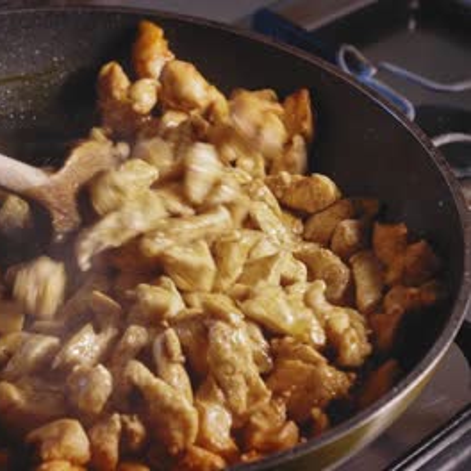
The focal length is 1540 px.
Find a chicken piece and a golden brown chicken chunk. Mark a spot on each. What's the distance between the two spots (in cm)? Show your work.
Chicken piece: pixel (234, 366), depth ~ 55.3 cm
Golden brown chicken chunk: pixel (165, 409), depth ~ 54.0 cm
Difference across the image ~ 3.0 cm
Depth difference = 55.3 - 54.0 = 1.3 cm
Straight-line distance = sqrt(difference across the image**2 + depth difference**2) = sqrt(3.0**2 + 1.3**2) = 3.3 cm
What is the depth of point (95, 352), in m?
0.578
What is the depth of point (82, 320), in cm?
59.8
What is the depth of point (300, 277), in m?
0.612
